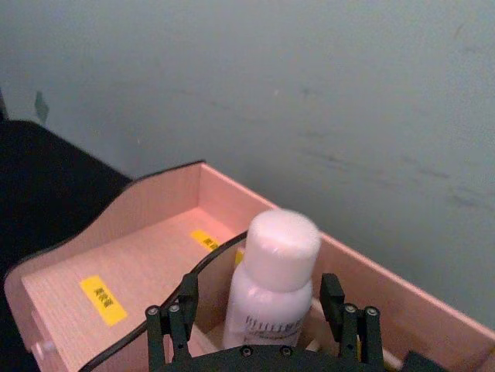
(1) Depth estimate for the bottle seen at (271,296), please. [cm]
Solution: 14.4 cm
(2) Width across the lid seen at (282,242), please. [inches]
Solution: 1.3 in
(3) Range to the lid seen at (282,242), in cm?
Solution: 13.5 cm
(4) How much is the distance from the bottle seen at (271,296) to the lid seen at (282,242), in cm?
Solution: 2.9 cm
